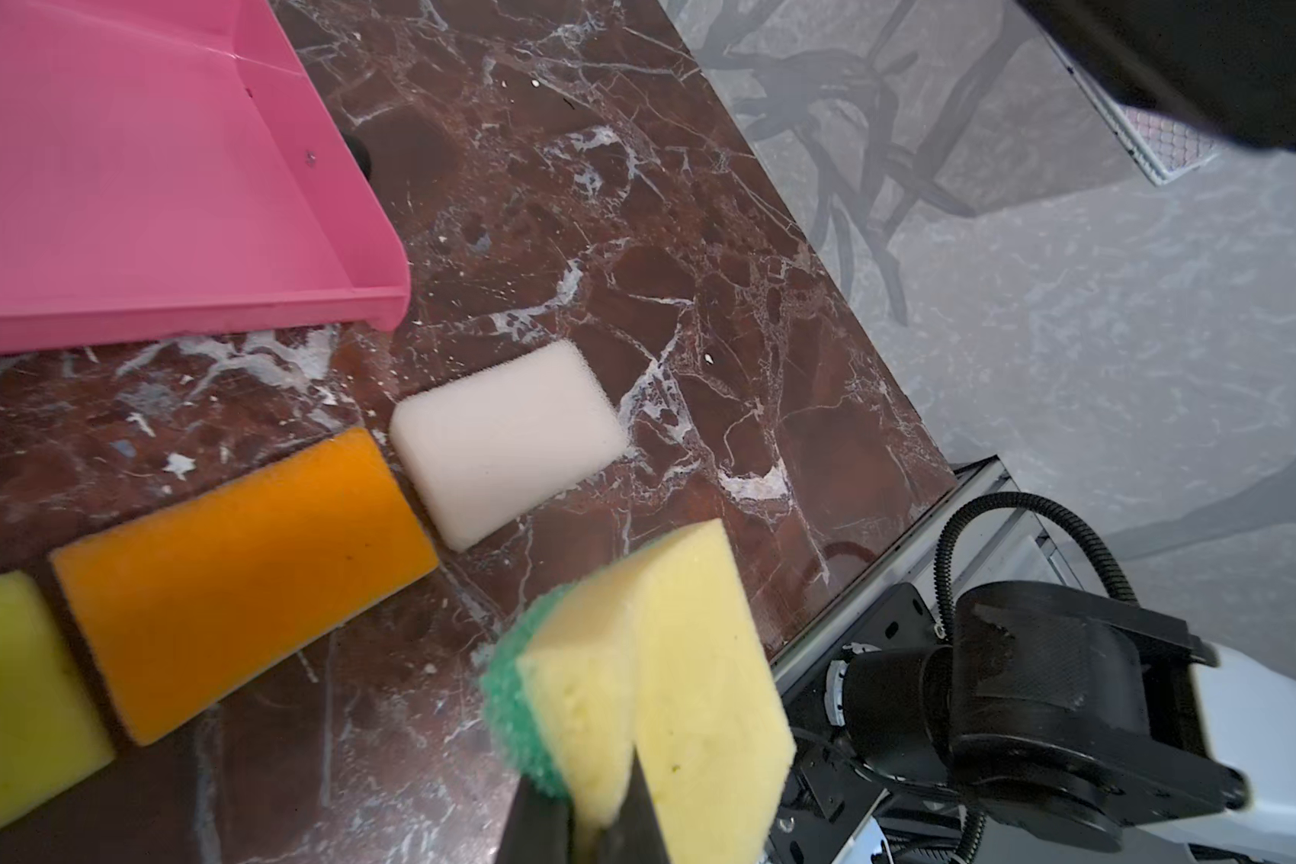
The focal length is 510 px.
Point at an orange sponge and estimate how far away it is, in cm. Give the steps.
Position in the image: (203, 589)
Edges: (212, 491), (286, 654)
Apparent size = √((286 - 212)² + (654 - 491)²) = 179 px
Physical size ≈ 6.8 cm
Depth = focal length · physical size / apparent size = 510 · 6.8 / 179 = 19.4 cm
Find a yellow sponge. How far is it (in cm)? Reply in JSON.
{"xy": [687, 669], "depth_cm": 11.4}
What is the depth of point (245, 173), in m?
0.250
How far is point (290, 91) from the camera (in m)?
0.249
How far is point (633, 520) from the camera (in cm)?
30.4
